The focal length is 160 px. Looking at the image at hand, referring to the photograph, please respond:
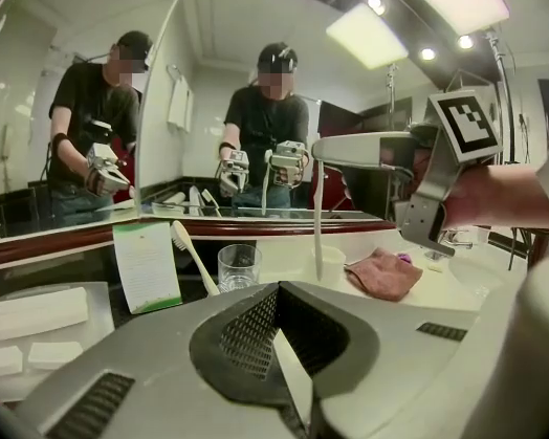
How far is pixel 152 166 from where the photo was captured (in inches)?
29.98

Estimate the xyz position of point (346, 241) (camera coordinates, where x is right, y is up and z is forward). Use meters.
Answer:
(0.190, -0.061, 0.399)

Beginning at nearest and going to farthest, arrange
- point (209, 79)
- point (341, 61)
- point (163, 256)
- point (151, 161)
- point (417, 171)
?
point (417, 171), point (163, 256), point (151, 161), point (341, 61), point (209, 79)

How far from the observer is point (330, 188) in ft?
5.895

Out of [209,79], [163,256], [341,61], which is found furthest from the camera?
[209,79]

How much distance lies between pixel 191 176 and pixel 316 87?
1.820 meters

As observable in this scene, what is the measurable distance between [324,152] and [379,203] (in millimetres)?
92

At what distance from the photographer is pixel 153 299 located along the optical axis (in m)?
0.213

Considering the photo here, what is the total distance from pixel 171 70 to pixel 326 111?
1568 mm

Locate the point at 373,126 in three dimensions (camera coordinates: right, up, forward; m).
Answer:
(1.248, 1.143, 1.576)

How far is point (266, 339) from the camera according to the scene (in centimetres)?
8.8

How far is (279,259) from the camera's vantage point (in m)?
0.359

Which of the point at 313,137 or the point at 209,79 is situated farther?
the point at 313,137

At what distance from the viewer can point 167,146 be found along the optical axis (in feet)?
3.050

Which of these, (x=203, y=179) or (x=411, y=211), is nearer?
(x=411, y=211)

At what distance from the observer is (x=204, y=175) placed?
1.539 metres

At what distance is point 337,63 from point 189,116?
148.3 cm

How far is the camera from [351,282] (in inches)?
13.98

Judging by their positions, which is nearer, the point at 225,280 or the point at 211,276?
the point at 225,280

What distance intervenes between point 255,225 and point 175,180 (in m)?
1.304

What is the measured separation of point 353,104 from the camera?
5.599 feet

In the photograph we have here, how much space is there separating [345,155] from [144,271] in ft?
1.054

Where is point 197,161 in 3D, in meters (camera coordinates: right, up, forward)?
(-0.802, 0.586, 1.474)
